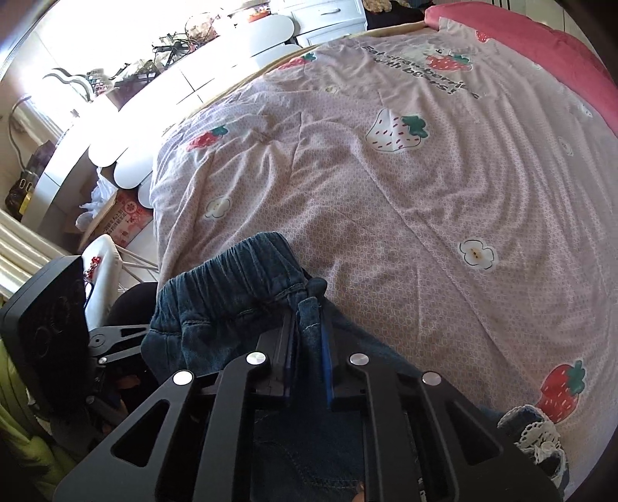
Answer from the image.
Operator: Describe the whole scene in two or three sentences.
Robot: A black gripper is positioned over a dark blue denim garment on a bed with pale pink printed bedding. Behind the bed, white furniture with a cluttered top stands along the side of the room. A white chair and a box on the floor can be seen at the left.
Operator: Compute the depth of the white cluttered dresser near [173, 77] in camera coordinates. (Unit: centimeters) Answer in JSON.
Robot: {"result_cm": 75.8}
Operator: i need the depth for the point near [224, 285]
(Unit: centimeters) Answer in JSON.
Robot: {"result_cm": 12.9}
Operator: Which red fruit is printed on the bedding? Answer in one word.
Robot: Strawberry
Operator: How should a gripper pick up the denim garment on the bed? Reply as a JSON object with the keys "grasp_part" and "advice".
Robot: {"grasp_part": "gathered elastic band", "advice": "Pinch the thick gathered fabric firmly and lift slowly so the rest hangs free without dragging the bedding."}
